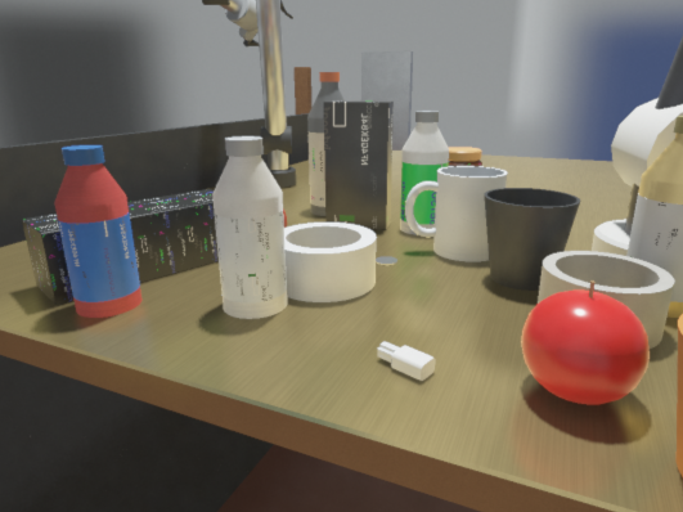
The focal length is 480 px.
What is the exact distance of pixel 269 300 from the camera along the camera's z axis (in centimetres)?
42.3

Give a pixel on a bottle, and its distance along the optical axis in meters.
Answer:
(422, 167), 0.620 meters

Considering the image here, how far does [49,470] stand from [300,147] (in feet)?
3.219

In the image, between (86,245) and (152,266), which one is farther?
(152,266)

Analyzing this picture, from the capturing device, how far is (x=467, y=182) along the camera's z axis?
1.714 ft

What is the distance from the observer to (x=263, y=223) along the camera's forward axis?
399 mm

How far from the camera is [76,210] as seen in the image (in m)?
0.396

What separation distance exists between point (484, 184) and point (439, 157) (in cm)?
11.2

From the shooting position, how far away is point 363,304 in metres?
0.448

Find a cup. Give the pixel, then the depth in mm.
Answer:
(526,232), 446 mm

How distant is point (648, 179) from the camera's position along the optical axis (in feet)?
1.326

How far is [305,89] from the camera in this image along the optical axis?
2.169 m

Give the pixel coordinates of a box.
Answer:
(358, 162)

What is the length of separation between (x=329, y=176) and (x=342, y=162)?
0.089ft

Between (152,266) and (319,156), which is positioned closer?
(152,266)

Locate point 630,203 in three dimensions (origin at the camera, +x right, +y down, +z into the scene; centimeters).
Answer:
(31.5, -5.7, 52.0)

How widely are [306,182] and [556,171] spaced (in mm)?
580

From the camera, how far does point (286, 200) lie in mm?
856

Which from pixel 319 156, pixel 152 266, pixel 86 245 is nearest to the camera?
pixel 86 245

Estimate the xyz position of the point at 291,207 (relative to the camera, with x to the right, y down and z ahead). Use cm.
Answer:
(-8.3, -8.0, 80.2)
